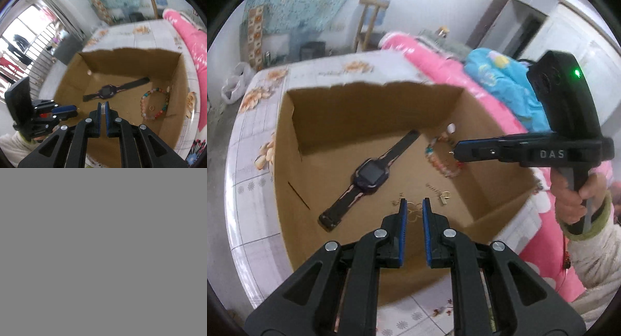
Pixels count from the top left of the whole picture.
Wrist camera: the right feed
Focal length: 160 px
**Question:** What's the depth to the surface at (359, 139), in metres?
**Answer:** 0.255 metres

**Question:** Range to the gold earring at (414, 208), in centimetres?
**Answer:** 22.8 centimetres

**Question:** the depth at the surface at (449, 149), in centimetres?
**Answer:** 31.9 centimetres

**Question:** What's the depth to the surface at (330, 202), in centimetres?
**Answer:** 19.0 centimetres

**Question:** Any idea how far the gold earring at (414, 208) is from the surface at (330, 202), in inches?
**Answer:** 4.7 inches

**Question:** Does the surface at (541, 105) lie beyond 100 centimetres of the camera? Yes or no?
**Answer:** no

